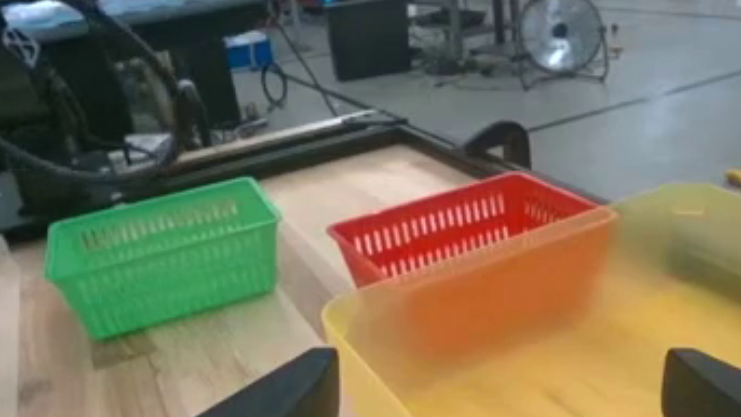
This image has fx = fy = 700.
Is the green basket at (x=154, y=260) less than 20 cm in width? yep
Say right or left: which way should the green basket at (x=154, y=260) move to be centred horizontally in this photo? right
